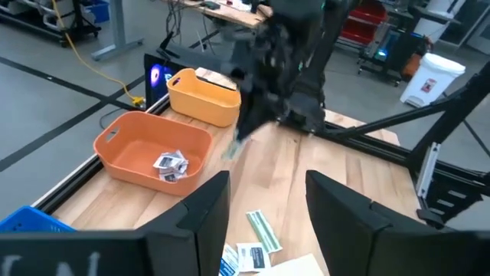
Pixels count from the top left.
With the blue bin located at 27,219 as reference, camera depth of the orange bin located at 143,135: farther.
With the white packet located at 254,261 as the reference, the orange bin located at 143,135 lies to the left in the picture.
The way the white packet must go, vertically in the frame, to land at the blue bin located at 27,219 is up.
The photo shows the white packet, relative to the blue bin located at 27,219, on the right.
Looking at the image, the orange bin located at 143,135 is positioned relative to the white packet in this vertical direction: up.
